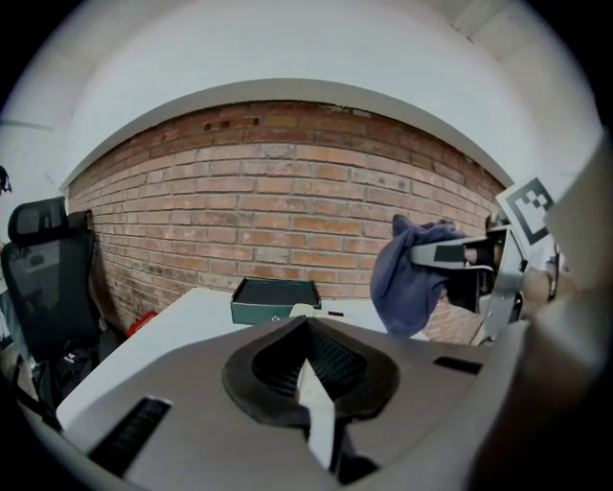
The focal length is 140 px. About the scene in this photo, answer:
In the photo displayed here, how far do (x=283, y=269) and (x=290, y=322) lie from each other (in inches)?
16.06

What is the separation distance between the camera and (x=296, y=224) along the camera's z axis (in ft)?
1.539

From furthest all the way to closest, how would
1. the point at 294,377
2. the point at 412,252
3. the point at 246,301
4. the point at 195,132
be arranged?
the point at 195,132
the point at 246,301
the point at 412,252
the point at 294,377

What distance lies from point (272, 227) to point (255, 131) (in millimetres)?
342

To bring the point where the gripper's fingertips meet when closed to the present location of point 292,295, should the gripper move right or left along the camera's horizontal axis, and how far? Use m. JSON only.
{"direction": "left", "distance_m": 0.048}

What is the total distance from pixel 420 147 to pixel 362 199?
1.172 ft

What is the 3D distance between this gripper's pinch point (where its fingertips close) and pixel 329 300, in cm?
45.2

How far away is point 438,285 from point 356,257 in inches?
14.13

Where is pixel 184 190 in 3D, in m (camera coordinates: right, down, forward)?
(-0.459, -0.208, 0.432)

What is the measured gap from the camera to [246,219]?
0.461m

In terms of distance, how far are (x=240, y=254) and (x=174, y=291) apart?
40.6cm

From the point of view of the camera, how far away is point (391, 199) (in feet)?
1.511

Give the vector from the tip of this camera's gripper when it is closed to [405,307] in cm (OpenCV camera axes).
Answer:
(12.6, 3.0, 5.4)

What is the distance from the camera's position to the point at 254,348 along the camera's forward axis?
0.198 feet

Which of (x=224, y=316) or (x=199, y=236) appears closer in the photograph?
(x=224, y=316)

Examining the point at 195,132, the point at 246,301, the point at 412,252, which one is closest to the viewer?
the point at 412,252

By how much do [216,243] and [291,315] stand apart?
1.223 ft

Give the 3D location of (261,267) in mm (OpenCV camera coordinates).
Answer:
(-159, 76, 493)

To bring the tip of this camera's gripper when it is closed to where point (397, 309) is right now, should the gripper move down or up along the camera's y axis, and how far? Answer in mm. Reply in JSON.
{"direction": "down", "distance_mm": 35}

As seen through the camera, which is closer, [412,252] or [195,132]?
[412,252]

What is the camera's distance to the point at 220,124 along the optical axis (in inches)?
15.38

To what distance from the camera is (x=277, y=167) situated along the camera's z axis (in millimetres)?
433

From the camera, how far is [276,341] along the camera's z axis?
7.1 centimetres

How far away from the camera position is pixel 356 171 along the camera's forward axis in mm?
440

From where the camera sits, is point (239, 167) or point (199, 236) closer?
point (239, 167)

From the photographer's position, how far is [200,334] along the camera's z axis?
28.8cm

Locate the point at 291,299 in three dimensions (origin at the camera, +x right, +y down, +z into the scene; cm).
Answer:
(-4.1, 15.4, 39.3)
